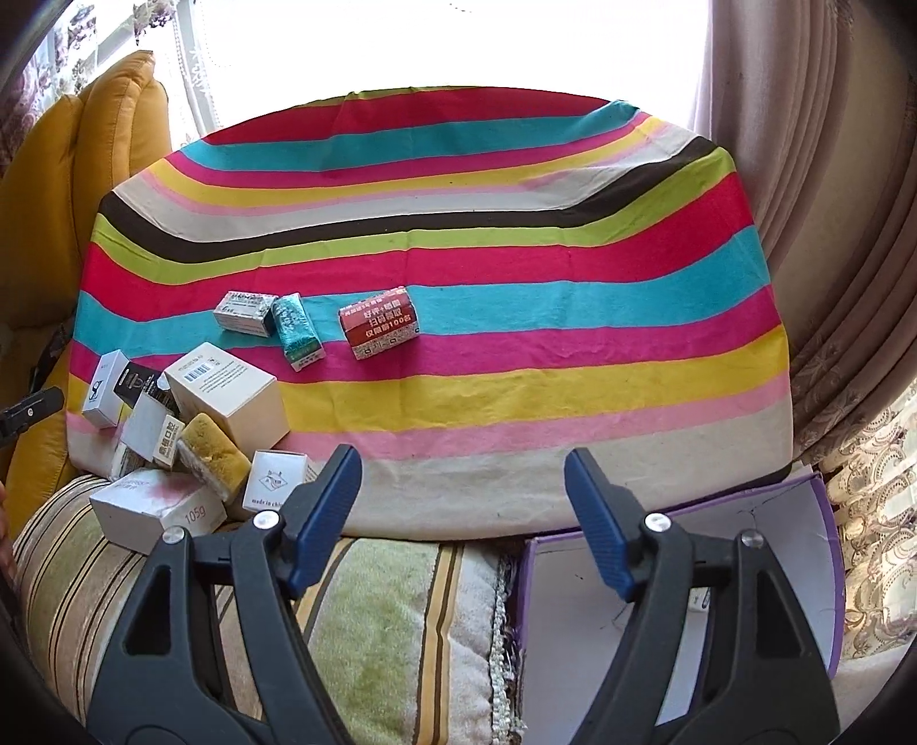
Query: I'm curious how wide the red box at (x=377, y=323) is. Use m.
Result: 0.055 m
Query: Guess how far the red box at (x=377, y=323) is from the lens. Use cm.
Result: 25.7 cm
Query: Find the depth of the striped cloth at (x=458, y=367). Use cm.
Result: 27.9 cm
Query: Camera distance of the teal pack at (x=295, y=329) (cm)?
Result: 26.9 cm
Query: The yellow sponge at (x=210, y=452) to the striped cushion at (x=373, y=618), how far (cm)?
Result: 13.2 cm
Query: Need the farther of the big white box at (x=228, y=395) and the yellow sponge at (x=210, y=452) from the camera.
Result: the big white box
